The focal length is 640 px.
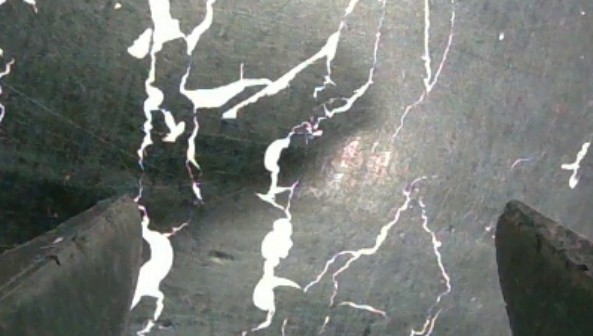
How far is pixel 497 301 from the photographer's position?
21.4 centimetres

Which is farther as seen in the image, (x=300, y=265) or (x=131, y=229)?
(x=300, y=265)

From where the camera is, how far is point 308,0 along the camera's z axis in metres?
0.162

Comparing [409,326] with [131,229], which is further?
[409,326]

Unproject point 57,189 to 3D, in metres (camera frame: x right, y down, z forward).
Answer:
(-0.058, 0.005, 0.161)

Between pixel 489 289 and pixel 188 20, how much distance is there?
130mm

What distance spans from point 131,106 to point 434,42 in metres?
0.083

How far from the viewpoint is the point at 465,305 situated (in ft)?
0.692

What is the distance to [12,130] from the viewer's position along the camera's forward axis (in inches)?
6.02

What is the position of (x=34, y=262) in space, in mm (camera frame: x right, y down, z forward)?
(-41, 15, 104)

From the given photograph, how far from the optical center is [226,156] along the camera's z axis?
0.558 feet

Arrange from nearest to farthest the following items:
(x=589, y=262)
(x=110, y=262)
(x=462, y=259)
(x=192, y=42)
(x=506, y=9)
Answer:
(x=589, y=262) < (x=110, y=262) < (x=192, y=42) < (x=506, y=9) < (x=462, y=259)

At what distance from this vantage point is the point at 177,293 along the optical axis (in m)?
0.180

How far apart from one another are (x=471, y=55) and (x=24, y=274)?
13.1cm

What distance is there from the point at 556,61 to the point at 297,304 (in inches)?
4.18

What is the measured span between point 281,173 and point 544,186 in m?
0.089

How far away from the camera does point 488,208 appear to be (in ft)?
0.657

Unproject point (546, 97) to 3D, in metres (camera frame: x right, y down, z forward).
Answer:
(0.077, -0.022, 0.192)

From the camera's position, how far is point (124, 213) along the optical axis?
0.466ft

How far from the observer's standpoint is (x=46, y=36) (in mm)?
148

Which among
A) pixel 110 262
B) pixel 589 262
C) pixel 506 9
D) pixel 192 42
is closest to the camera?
pixel 589 262

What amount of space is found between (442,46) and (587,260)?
3.53 inches

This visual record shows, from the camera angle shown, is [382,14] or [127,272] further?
[382,14]
